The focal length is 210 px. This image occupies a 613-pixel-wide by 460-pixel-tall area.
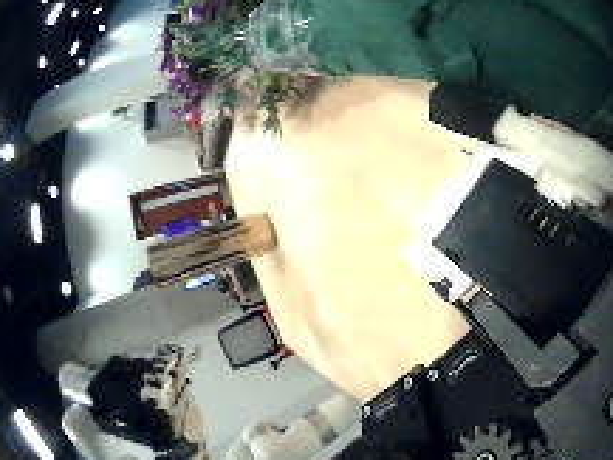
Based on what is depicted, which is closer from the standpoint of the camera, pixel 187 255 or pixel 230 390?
pixel 187 255

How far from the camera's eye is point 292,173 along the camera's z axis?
1.166 ft

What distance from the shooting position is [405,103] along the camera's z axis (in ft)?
0.500

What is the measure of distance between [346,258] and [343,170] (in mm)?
115

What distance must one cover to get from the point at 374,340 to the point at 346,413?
308mm

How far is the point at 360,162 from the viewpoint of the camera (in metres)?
0.218

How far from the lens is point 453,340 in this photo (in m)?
0.158

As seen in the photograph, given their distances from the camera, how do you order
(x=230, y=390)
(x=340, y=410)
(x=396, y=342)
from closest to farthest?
(x=396, y=342) < (x=340, y=410) < (x=230, y=390)

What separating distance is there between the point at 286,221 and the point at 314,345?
12.51 inches

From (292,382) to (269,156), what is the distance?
2.465m

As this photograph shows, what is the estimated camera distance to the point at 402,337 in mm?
220

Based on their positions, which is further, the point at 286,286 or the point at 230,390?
the point at 230,390

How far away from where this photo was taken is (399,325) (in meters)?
0.220

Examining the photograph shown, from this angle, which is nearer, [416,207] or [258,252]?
[416,207]

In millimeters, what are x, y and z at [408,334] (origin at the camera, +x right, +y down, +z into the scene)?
(114, 121, 210)

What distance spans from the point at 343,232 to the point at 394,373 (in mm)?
217

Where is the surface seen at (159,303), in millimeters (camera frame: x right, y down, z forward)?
(-1764, 825, 2217)

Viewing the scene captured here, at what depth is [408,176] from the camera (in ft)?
0.558

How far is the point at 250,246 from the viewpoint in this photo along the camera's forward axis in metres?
0.478

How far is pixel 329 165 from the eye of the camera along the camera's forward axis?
265 millimetres

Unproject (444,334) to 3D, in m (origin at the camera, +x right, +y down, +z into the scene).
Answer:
(0.132, 0.103, 0.166)

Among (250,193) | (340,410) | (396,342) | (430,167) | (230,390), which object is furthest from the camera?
(230,390)

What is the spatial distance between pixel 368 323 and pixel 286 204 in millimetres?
253
